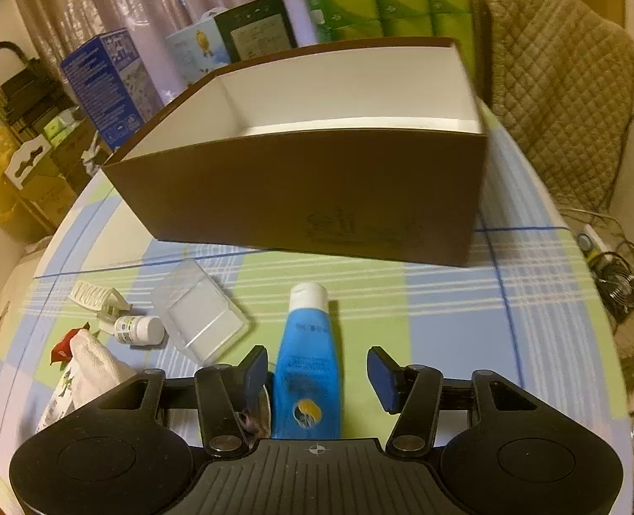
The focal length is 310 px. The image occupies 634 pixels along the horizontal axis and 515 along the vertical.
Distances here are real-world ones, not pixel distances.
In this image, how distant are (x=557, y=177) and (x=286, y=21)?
26.11 inches

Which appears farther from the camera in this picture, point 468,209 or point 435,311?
point 435,311

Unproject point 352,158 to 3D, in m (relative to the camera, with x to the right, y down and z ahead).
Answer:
(0.021, -0.059, 0.178)

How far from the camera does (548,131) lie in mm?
485

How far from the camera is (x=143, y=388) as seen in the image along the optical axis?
0.249 feet

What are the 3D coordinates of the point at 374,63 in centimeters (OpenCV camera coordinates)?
(7.1, -24.3, 32.9)

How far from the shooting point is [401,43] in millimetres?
297

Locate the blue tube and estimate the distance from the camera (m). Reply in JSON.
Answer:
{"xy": [306, 357], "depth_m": 0.184}

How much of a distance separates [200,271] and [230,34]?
1.151 ft

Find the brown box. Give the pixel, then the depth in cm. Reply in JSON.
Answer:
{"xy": [309, 190], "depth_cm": 21.0}

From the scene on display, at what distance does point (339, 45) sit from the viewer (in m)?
0.322

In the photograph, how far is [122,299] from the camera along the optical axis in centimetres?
25.7

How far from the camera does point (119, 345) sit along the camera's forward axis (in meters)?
0.258

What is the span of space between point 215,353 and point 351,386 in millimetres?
110

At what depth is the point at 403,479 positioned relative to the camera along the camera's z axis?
44mm

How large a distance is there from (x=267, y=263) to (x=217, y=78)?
0.320 m

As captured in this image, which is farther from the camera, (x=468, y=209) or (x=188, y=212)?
(x=188, y=212)

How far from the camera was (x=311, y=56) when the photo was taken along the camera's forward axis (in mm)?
342

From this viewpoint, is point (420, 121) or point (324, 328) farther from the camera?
point (420, 121)
